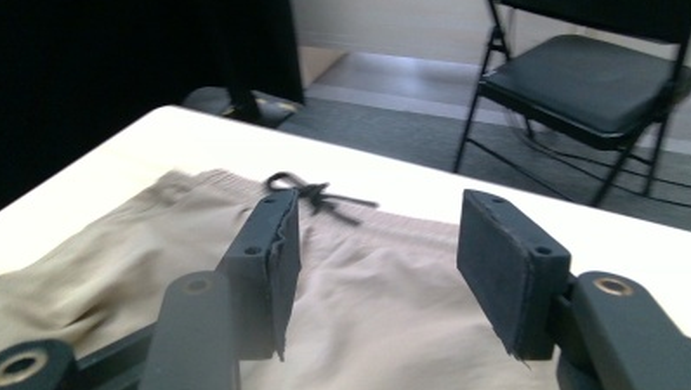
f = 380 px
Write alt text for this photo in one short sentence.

A dark two-fingered gripper reaches over a beige garment with a black drawstring on a white table.

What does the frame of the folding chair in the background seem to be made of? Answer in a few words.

Black metal

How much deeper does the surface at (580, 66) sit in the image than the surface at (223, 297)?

Roughly 91.0 cm

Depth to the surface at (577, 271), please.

Roughly 31.4 cm

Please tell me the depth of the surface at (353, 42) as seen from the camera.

Roughly 157.6 cm

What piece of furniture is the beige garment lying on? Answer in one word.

Table

